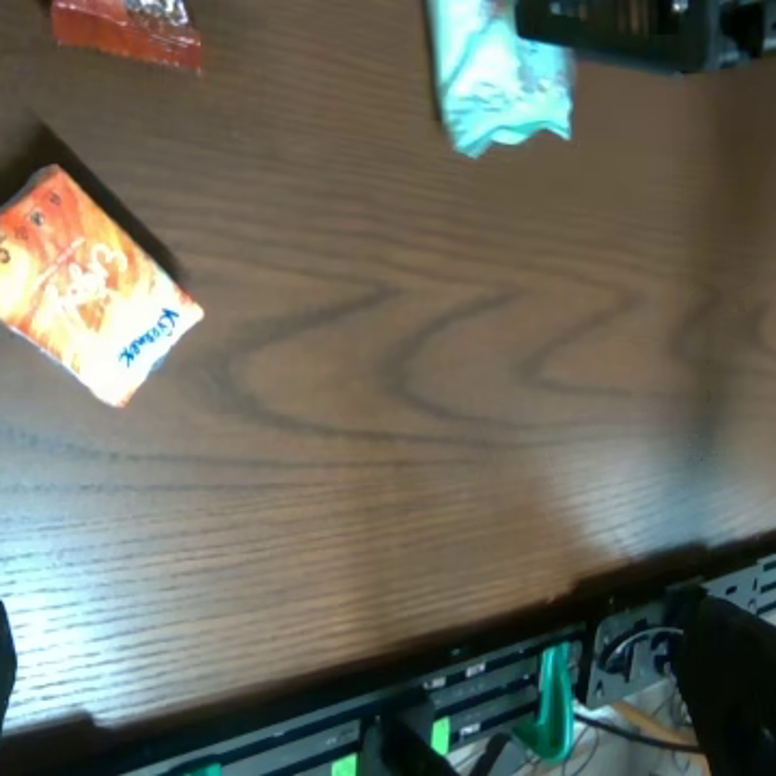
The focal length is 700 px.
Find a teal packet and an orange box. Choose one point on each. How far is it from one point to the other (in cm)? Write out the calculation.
Teal packet: pixel (503, 76), depth ≈ 33.8 cm
Orange box: pixel (52, 268), depth ≈ 23.3 cm
Gap in the image plane ≈ 20.7 cm
Depth gap = 33.8 − 23.3 = 10.5 cm
Distance = √(gap in the image plane² + depth gap²) = √(20.7² + 10.5²) = 23.2 cm
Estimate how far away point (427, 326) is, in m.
0.363
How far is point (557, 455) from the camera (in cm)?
43.7
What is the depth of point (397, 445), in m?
0.368
